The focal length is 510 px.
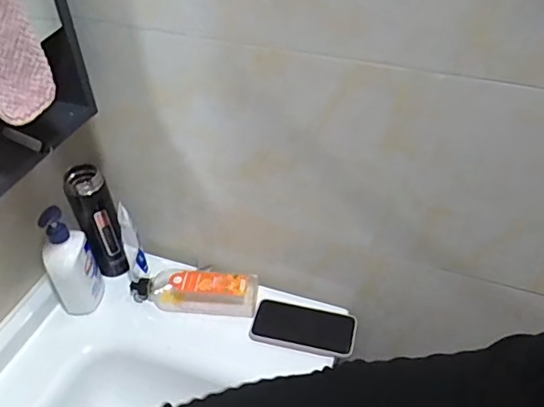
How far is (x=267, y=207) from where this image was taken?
0.81 m

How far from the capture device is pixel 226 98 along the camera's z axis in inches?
27.13

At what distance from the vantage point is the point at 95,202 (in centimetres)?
81.4

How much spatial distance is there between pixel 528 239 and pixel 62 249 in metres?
0.67

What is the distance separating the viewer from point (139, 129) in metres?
0.80

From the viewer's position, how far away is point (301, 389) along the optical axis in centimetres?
40.5

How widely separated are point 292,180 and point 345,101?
0.551 feet

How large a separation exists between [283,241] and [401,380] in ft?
1.55

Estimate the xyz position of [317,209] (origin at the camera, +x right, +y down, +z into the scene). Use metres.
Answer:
(0.069, 0.010, 0.772)

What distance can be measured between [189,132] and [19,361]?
0.44 meters

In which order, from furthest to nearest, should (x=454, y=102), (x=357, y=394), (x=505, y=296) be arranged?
1. (x=505, y=296)
2. (x=454, y=102)
3. (x=357, y=394)

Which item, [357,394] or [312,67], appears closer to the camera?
[357,394]

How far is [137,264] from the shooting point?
0.88 m

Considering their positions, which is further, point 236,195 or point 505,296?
point 236,195

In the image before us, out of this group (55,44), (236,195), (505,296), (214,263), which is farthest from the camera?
(214,263)

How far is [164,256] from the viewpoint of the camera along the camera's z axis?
3.145 ft

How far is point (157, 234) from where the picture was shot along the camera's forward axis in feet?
3.09

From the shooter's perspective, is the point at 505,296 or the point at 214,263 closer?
the point at 505,296

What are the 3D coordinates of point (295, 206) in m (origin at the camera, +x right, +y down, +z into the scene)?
(0.035, 0.004, 0.785)

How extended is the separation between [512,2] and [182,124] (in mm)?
464

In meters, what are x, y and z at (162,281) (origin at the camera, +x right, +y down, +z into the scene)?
(-0.188, 0.135, 0.879)

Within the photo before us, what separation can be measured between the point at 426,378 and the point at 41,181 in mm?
704

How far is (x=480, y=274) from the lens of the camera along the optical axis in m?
0.73
